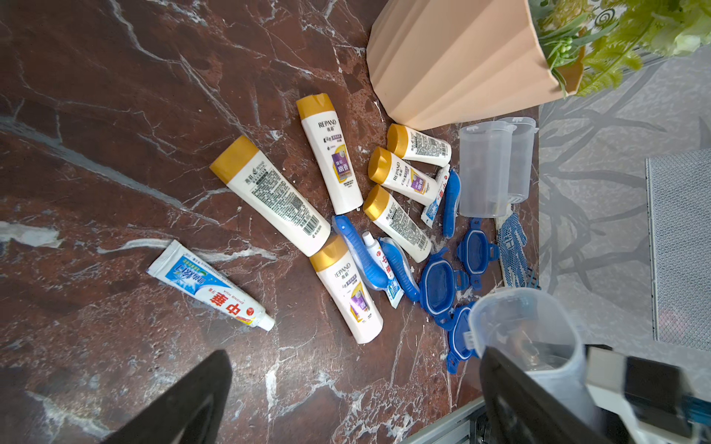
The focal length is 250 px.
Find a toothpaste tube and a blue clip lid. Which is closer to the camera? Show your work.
Toothpaste tube: pixel (179, 267), depth ≈ 19.6 cm
Blue clip lid: pixel (438, 284), depth ≈ 40.7 cm
Compare the depths: 19.6 < 40.7
Answer: toothpaste tube
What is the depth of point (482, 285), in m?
0.494
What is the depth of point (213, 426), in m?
0.085
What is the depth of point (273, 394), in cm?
24.4
